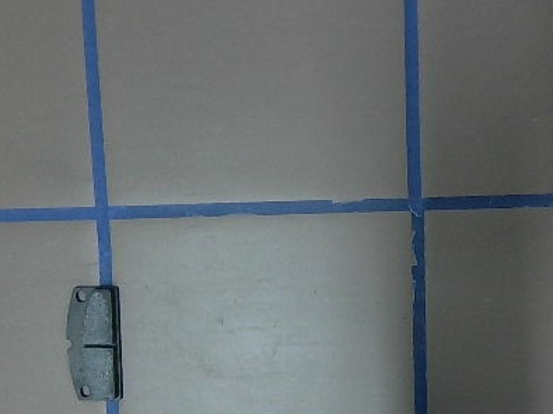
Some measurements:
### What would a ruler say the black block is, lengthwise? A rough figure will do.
9 cm

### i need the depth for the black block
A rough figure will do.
50 cm

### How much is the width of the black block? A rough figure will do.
4 cm

